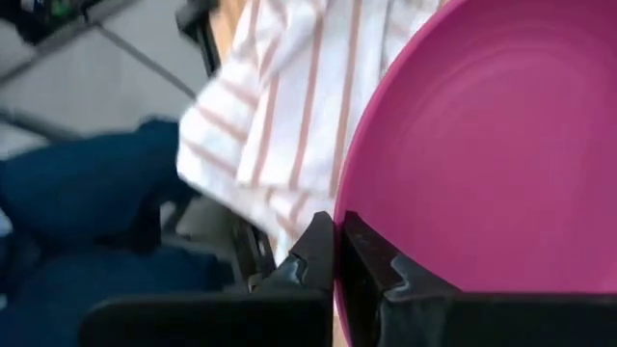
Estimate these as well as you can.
> Relative to the camera, is the surface at <392, 164> farther off than the surface at <198, 109>? True or false?
false
> How much more remote from the camera is the surface at <198, 167> than the surface at <505, 111>?
about 6.9 inches
> Next: depth of the surface at <296, 151> minus depth of the surface at <606, 182>.
about 5.8 inches
> How far is the surface at <606, 182> to the surface at <319, 195>?
about 7.0 inches
> What distance is the surface at <319, 195> from the camera at?
about 10.3 inches
